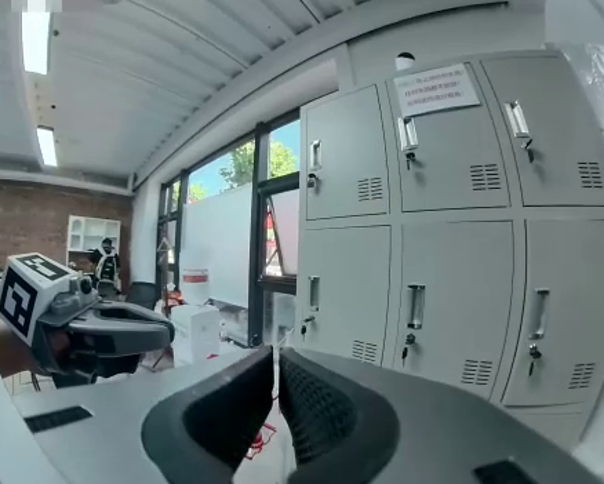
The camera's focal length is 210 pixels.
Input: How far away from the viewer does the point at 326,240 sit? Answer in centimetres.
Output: ~64.9 centimetres
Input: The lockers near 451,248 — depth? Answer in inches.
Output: ~17.9 inches
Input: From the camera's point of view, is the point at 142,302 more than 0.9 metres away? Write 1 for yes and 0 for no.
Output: 1
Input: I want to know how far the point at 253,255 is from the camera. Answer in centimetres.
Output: ~185.4 centimetres
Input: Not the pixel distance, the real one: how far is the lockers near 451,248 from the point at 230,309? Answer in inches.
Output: ~85.9 inches
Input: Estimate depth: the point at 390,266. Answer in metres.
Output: ~0.536 metres
